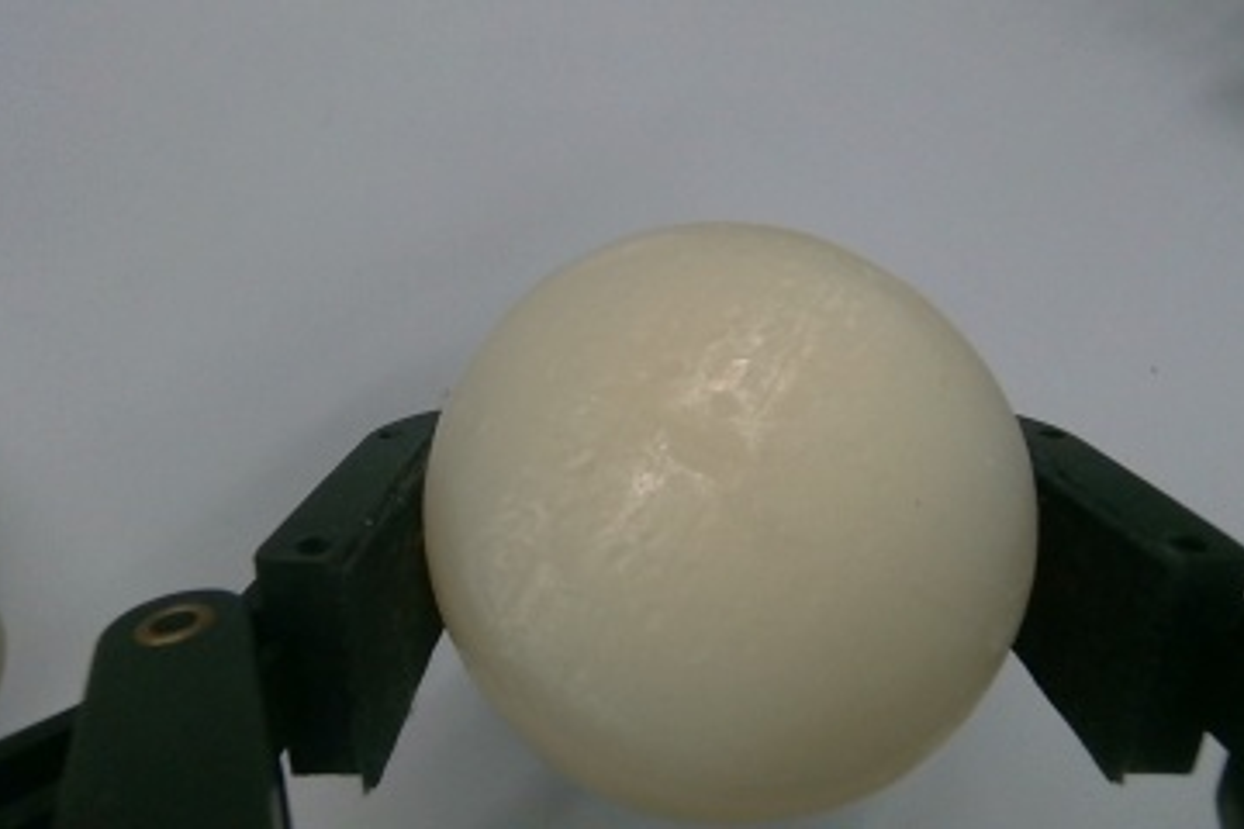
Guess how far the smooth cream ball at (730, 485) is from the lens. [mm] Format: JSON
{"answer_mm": 67}
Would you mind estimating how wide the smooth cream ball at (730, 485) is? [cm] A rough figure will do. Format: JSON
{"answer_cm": 6}
